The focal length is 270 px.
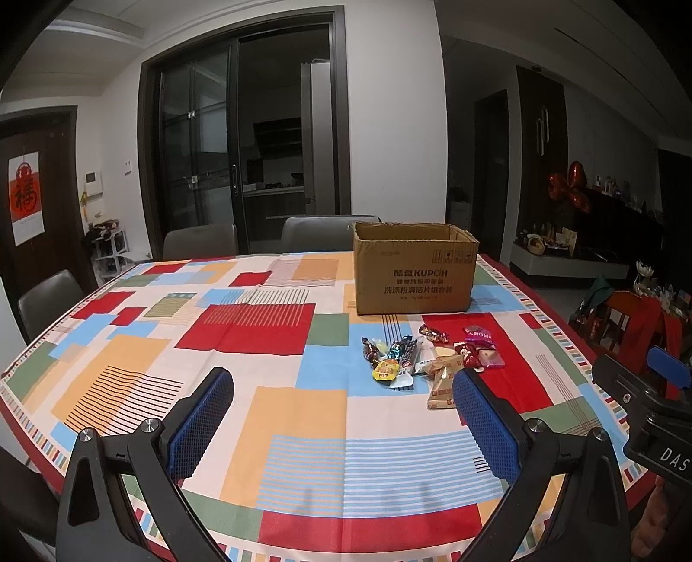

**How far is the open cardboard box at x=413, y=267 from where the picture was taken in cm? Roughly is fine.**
47 centimeters

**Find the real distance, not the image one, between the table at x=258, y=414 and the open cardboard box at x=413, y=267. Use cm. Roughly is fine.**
35 centimeters

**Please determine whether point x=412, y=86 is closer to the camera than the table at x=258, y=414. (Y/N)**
N

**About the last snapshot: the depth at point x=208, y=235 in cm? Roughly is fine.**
94 centimeters

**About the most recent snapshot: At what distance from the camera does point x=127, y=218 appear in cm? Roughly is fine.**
157 centimeters

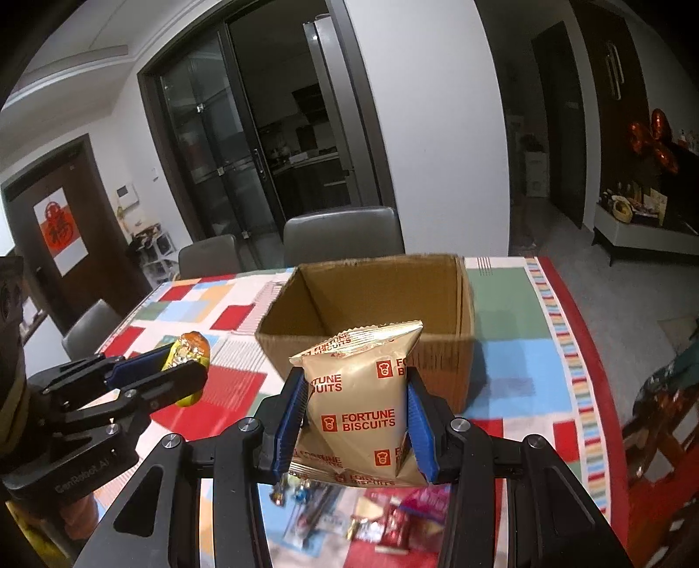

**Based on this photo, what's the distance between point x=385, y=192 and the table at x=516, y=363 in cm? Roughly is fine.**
115 centimeters

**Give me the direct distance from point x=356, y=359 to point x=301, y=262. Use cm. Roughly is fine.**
72 centimeters

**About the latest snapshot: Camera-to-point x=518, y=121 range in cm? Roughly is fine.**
233 centimeters

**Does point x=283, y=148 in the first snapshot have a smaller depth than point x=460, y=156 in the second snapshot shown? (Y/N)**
N

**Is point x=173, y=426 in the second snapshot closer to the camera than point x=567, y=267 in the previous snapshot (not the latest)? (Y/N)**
Y

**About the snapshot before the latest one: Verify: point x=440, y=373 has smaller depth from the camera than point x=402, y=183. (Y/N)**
Y

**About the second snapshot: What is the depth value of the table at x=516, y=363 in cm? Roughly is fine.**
34 centimeters

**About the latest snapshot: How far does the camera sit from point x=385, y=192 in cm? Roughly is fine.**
129 centimeters

